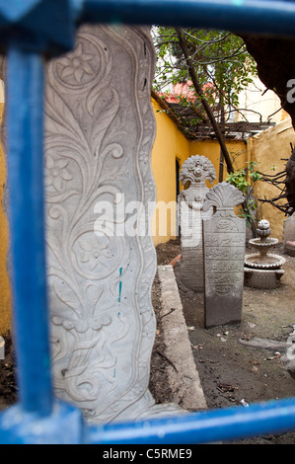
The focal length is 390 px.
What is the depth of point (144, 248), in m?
1.267
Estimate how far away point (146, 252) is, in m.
1.269
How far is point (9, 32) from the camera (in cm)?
75.6
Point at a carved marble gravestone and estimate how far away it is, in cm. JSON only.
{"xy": [102, 223], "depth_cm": 124.2}
